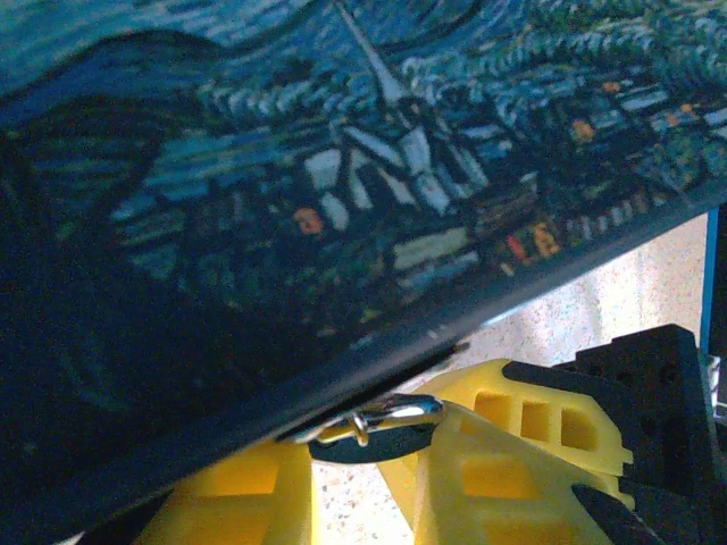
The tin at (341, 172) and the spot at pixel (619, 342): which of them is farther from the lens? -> The spot at pixel (619, 342)
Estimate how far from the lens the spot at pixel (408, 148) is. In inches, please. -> 2.6 inches
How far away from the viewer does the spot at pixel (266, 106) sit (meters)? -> 0.060 meters
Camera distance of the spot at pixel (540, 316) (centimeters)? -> 30.5 centimeters
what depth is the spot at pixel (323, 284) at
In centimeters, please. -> 5.8 centimeters
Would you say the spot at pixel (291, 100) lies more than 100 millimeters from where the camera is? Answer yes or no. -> No
